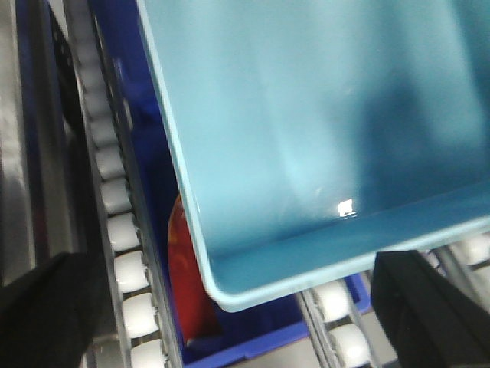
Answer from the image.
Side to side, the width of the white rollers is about 2.4 cm.
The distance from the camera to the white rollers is 30.9 cm.
